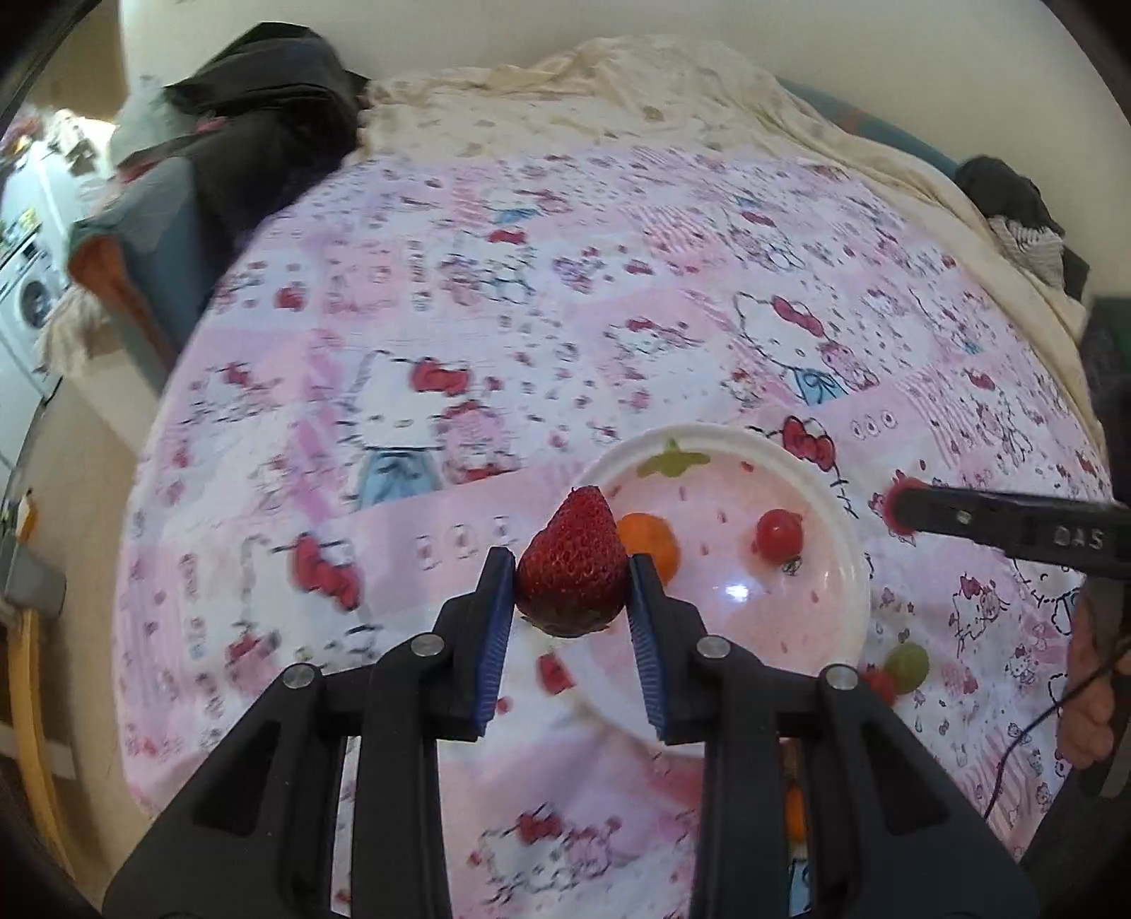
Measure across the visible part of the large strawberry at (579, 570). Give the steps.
Real span ≈ 3.4 cm
Edge pixels: (535, 624), (615, 527)
Apparent span = √((615 − 535)² + (624 − 527)²) = 126 px
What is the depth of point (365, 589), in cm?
20.6
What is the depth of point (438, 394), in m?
0.28
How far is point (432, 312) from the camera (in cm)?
33.3
